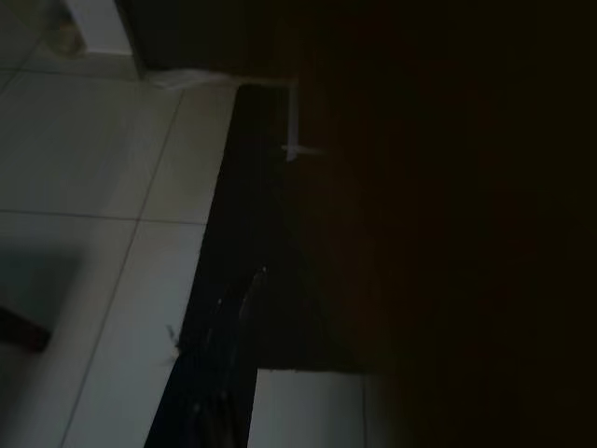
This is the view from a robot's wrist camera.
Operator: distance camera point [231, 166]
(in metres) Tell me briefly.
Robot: It's 0.962 m away.
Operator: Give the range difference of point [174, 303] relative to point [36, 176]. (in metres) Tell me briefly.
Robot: Looks like -0.142 m.
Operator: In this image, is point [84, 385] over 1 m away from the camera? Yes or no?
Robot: No.
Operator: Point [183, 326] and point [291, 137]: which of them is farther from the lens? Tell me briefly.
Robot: Point [291, 137].
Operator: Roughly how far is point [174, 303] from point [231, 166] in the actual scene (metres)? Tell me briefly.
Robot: Roughly 0.369 m in a straight line.
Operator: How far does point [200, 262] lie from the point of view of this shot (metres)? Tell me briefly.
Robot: Maybe 0.825 m.
